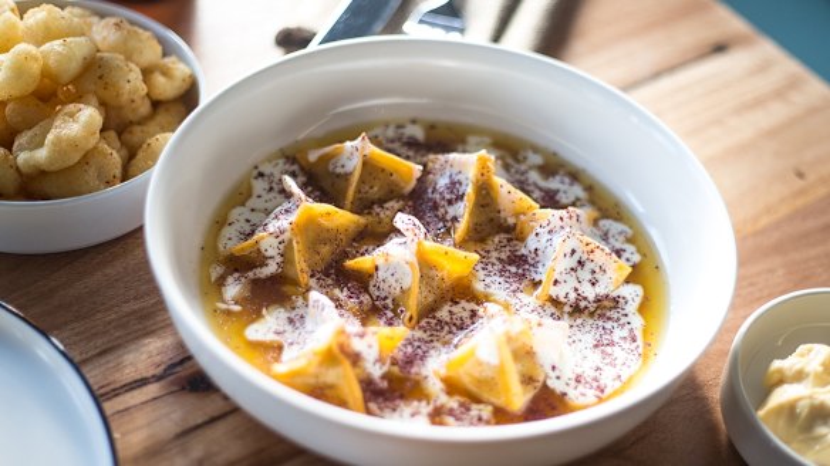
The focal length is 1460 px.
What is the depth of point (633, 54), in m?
0.693
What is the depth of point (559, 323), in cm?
52.2
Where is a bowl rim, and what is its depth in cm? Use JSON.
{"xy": [405, 428], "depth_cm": 44.4}
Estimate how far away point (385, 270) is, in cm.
52.9
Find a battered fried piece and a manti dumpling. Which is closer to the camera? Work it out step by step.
Battered fried piece: at (78, 175), depth ≈ 53.5 cm
Manti dumpling: at (324, 348), depth ≈ 47.9 cm
Depths: 47.9 < 53.5
Closer to the camera: manti dumpling
